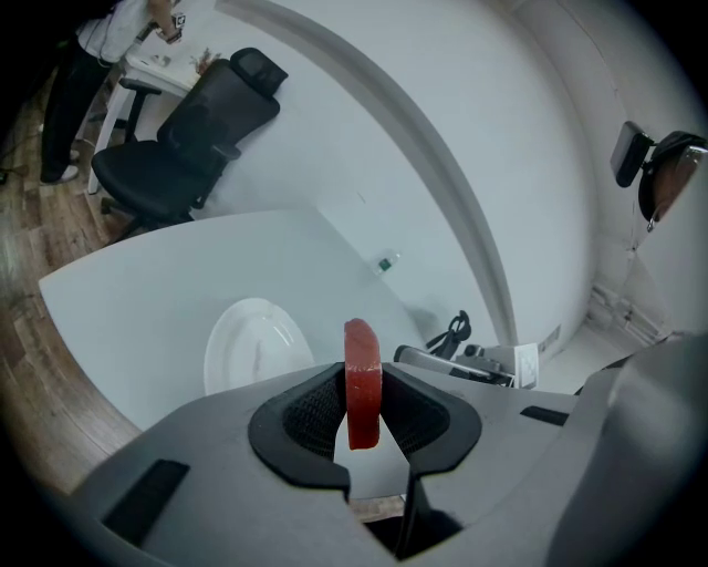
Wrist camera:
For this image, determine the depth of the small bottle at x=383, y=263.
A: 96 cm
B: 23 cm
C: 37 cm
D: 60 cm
A
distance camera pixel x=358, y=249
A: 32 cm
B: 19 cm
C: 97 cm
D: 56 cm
C
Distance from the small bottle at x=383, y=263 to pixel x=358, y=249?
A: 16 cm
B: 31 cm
A
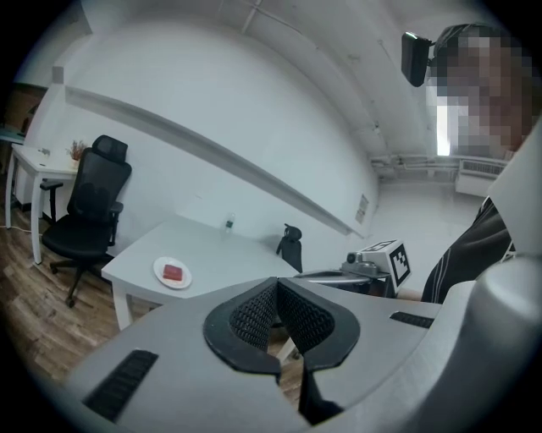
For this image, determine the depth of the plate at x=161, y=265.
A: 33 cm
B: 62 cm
A
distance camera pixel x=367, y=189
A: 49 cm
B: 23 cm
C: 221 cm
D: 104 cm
C
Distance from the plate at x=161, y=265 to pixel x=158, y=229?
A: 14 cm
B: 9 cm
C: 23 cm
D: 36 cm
D
